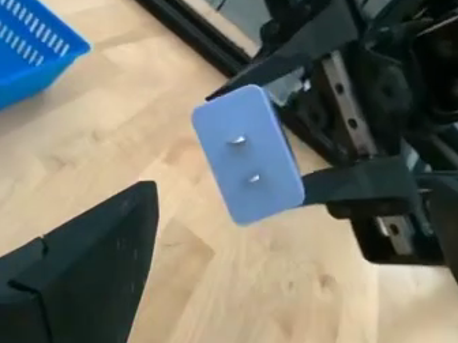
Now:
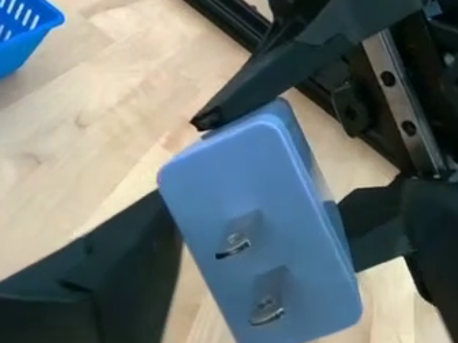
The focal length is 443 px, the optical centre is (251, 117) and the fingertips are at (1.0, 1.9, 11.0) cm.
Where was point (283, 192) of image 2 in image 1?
[261, 127]
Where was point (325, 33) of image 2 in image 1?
[294, 51]
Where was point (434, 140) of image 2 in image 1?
[370, 134]
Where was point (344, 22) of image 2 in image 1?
[307, 45]
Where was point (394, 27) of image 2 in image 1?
[344, 54]
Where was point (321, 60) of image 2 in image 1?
[291, 73]
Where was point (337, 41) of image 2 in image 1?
[302, 56]
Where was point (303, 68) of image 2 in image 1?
[277, 71]
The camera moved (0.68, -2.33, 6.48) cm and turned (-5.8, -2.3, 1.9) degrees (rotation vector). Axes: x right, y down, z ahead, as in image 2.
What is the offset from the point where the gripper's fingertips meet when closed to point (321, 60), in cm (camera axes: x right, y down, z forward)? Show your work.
Same point in image 1: (291, 73)
Lens distortion: small
Corrected for the turn = (291, 73) rotated by (5.8, 2.3, -1.9) degrees = (308, 25)
Disparity in y = 25 - 60 = -35 px
Pixels from centre = 25 - 117 = -92 px
Depth = (focal length · move down - pixels from centre · move ahead) / disparity = (443 · (-2.33) - (-92) · 6.48) / (-35) = (-1032.19 - (-596.16)) / (-35) = -436.03 / (-35) = 12.5 cm
Right of the camera = (x - centre x) · depth / focal length = (321 - 251) · 12.5 / 443 = 2.0 cm
Down from the camera = (y - centre y) · depth / focal length = (60 - 117) · 12.5 / 443 = -1.6 cm
Offset = (right, down, depth) - fingertips = (2.0, -1.6, 12.5) - (1.0, 1.9, 11.0) = (1.0, -3.5, 1.5) cm
Between the fingers? no
